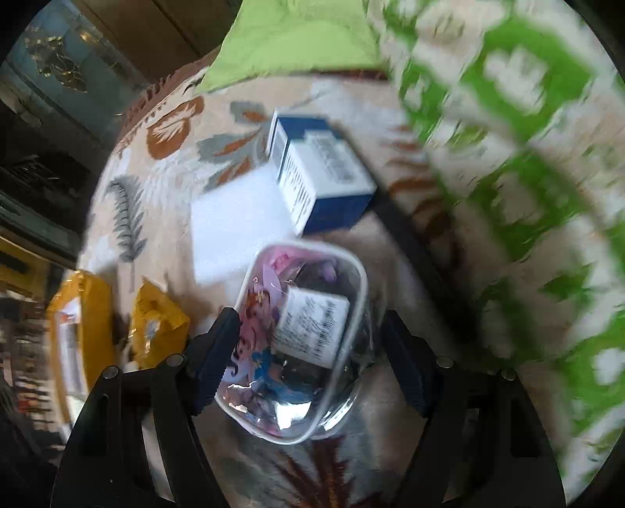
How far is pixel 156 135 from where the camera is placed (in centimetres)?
26.6

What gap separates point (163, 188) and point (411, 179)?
234mm

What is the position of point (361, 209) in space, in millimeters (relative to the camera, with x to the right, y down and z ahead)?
(27, -24, 123)

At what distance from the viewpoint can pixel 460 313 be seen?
9.6cm

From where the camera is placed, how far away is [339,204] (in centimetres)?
11.3

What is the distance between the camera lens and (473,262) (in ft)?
0.29

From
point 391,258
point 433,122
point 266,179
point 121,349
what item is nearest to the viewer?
point 433,122

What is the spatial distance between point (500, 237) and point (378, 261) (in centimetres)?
6.8

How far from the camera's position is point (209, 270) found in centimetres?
15.6

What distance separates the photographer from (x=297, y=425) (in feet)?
0.29

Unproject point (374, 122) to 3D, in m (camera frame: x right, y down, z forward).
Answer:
(0.047, -0.099, 0.155)

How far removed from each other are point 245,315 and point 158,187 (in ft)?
0.67

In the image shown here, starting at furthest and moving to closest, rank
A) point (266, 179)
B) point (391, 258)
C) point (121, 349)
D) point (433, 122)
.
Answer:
point (121, 349)
point (266, 179)
point (391, 258)
point (433, 122)

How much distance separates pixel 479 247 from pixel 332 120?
0.14 m

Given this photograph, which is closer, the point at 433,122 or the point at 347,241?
the point at 433,122

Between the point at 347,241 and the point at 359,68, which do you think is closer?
the point at 347,241

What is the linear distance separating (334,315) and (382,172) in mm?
95

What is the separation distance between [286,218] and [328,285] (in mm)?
53

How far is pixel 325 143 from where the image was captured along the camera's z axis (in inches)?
4.77

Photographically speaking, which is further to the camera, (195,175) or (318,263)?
(195,175)

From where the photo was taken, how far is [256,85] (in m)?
0.22

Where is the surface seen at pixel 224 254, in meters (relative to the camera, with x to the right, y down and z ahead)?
(-0.055, -0.001, 0.149)

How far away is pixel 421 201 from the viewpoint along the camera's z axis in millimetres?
127
